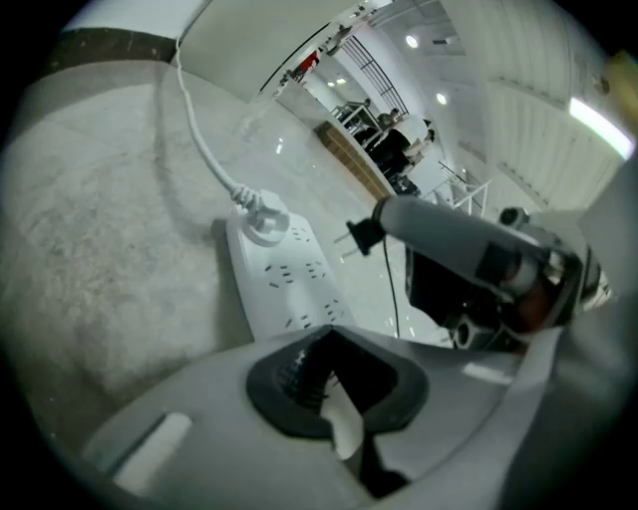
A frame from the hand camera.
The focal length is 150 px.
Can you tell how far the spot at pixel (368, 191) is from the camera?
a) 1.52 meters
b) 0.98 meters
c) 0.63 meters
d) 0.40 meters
a
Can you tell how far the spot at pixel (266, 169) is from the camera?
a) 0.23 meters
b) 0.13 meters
a
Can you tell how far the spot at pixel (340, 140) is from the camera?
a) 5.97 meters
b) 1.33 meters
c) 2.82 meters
b
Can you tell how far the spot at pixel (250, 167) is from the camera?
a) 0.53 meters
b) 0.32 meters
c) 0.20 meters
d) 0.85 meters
c
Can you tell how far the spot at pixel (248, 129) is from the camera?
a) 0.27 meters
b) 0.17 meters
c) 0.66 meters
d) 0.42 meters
a
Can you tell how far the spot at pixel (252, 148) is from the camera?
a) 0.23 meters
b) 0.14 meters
a
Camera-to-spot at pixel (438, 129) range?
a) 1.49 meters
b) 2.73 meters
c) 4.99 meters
c
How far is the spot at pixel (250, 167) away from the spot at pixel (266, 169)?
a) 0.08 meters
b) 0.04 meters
b
